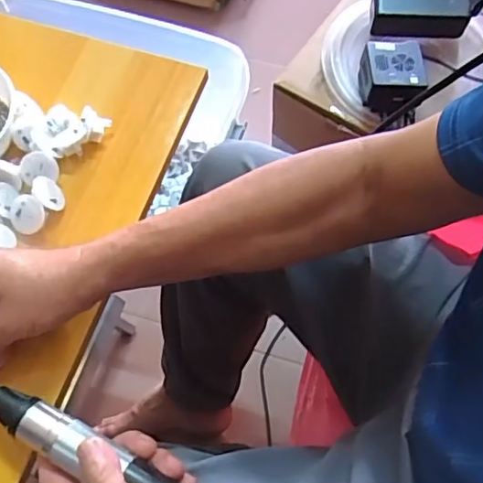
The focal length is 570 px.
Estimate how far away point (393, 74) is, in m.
0.726
